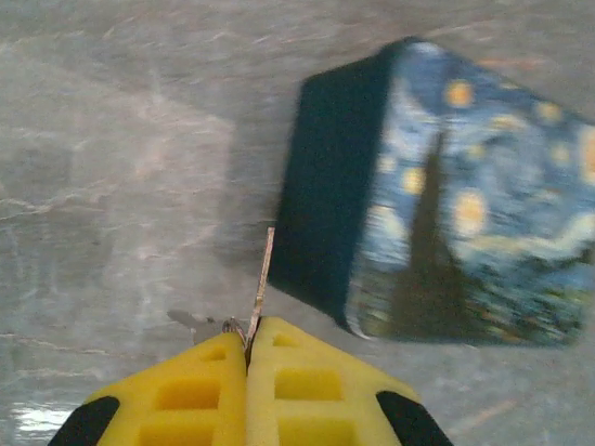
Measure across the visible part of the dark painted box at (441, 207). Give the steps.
Real size ≈ 12.5 cm
Edge pixels: (423, 339), (462, 58)
Size in pixels = √((462 - 423)² + (339 - 58)²) = 284 px
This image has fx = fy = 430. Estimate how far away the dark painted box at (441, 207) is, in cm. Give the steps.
Distance = focal length × real size / size in pixels = 430 × 12.5 / 284 = 18.9 cm
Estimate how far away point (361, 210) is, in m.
0.17
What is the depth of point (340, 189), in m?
0.18
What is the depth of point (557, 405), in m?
0.36
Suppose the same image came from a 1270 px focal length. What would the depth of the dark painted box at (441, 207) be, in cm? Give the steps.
Distance = focal length × real size / size in pixels = 1270 × 12.5 / 284 = 55.9 cm
